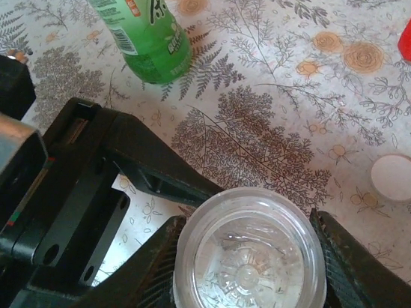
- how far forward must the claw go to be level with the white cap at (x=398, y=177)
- 111 millimetres along the approach axis.
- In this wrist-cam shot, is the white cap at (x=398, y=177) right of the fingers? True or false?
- True
